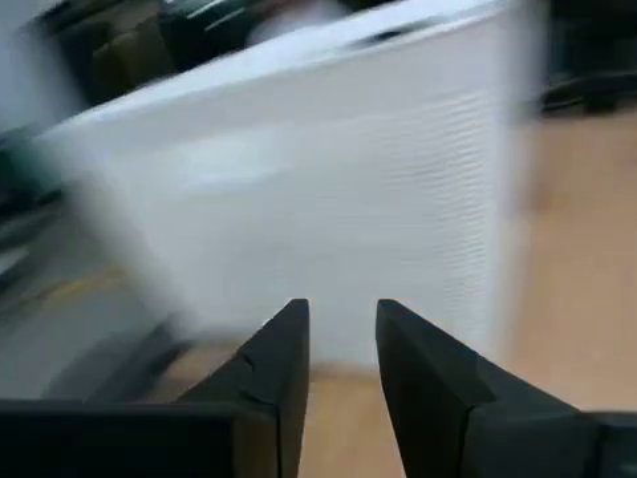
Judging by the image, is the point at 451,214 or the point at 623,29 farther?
the point at 623,29

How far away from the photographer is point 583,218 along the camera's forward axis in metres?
0.354

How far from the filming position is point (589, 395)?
22.9 centimetres

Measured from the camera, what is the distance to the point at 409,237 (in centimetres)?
23.3

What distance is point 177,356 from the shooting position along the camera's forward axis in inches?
13.86

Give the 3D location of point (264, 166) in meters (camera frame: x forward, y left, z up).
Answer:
(0.225, 0.028, 0.038)

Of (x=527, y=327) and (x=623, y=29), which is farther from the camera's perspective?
(x=623, y=29)

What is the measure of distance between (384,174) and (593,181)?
280 millimetres

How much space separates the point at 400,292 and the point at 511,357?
7.9cm

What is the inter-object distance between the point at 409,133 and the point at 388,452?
0.171m

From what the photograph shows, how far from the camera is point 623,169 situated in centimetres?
39.8

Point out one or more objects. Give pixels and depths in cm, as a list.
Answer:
- white basket (308, 199): 23.1 cm

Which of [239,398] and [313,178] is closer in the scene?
[239,398]

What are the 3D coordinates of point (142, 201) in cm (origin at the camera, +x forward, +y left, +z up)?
(26.8, 11.2, 2.4)

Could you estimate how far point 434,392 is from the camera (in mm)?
71

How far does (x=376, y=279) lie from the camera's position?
0.255m

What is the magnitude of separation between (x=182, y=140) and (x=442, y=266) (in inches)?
6.16

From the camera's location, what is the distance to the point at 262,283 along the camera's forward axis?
28.5 centimetres
